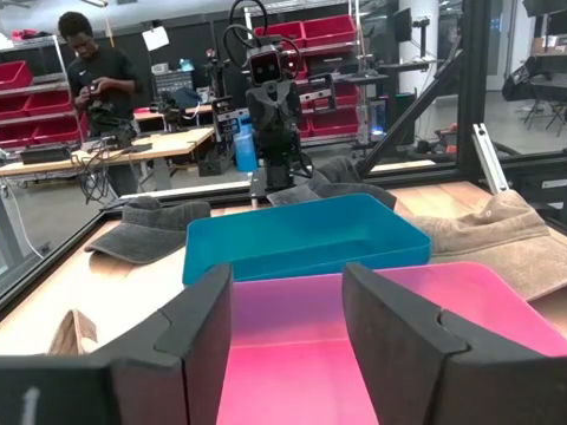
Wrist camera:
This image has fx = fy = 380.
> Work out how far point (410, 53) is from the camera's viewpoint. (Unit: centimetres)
approx. 378 cm
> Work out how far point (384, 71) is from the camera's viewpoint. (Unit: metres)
approx. 3.69 m
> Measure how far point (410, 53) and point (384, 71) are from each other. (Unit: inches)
approx. 13 in
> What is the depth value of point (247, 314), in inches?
approx. 14 in
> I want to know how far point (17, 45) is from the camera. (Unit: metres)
approx. 4.07 m
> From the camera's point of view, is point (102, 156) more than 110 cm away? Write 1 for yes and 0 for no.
1
